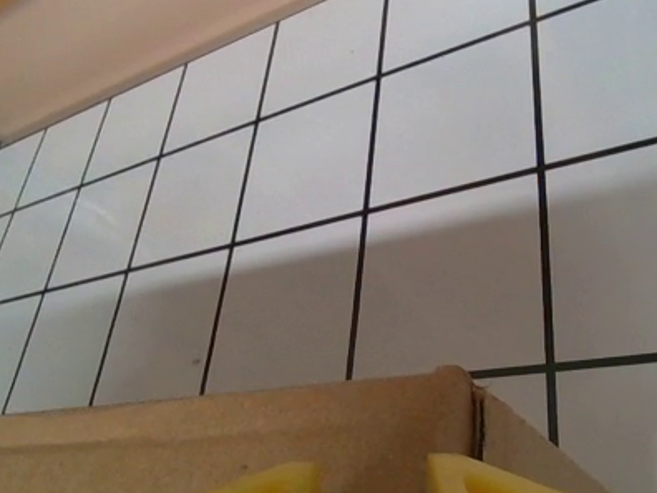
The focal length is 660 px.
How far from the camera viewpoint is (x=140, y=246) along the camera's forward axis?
0.480 m

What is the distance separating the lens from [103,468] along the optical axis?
159 millimetres

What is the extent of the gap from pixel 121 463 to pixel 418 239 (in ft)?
0.691

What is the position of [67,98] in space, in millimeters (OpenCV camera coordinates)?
(-268, -152, 687)

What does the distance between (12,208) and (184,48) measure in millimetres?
227

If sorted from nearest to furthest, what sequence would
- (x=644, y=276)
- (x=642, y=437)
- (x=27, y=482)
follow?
1. (x=27, y=482)
2. (x=642, y=437)
3. (x=644, y=276)

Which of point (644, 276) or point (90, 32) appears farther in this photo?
point (90, 32)

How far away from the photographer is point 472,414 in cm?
11.4

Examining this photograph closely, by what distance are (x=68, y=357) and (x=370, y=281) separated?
0.247 meters

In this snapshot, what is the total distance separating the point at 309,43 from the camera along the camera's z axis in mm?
474

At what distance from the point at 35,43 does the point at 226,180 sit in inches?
12.06

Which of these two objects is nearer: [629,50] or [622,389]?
[622,389]

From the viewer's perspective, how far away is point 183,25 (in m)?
0.583

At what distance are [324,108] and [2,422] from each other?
291mm

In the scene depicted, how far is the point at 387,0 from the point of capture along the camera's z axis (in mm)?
445

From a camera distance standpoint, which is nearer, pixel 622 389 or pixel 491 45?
pixel 622 389

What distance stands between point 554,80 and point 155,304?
0.282m

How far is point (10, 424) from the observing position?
18.9 centimetres

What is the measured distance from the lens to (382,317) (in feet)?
1.071

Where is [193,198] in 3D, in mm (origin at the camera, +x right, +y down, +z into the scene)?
(-95, -34, 469)

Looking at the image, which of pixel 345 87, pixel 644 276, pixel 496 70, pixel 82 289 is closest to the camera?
pixel 644 276

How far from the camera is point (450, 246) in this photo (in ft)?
1.058

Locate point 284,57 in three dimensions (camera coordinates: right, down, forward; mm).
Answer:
(-32, -139, 485)
